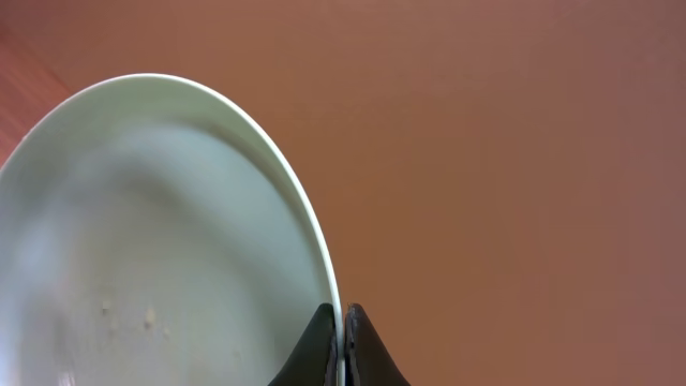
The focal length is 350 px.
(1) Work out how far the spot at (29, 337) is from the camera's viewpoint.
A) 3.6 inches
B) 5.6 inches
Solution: B
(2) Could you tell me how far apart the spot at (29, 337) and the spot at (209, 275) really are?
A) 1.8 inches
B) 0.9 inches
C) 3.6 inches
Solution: C
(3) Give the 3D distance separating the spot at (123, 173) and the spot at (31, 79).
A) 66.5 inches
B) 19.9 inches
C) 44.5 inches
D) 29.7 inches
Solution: B
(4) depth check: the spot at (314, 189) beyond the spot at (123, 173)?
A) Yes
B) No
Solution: A
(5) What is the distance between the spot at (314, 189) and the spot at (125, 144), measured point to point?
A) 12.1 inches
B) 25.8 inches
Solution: A
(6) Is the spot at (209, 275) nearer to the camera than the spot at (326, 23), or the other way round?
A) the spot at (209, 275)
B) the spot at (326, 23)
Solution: A
